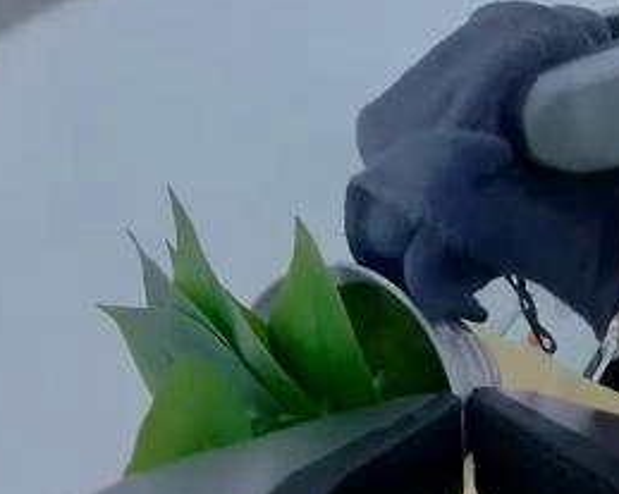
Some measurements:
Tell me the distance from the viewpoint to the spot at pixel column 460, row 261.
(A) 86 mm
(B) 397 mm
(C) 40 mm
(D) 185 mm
(A)
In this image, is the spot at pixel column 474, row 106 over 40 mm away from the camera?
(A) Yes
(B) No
(A)
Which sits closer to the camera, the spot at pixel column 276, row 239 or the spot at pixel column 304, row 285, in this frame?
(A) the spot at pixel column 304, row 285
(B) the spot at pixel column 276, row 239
(A)
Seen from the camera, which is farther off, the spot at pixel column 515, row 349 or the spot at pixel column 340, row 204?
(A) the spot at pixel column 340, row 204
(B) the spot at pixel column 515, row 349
(A)
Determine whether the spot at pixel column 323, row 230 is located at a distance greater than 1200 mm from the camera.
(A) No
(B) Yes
(A)
